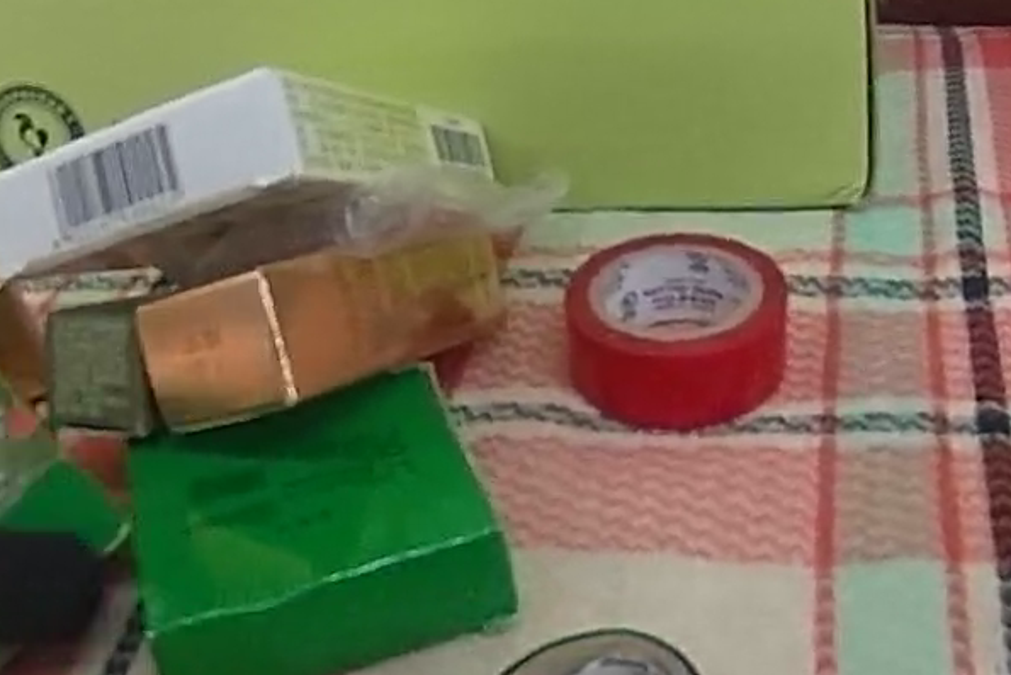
If the image were cropped to keep only x >= width / 2, would the tape roll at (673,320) be cut out?
Answer: No
Is the right half of the image free of the tape roll?
Answer: No
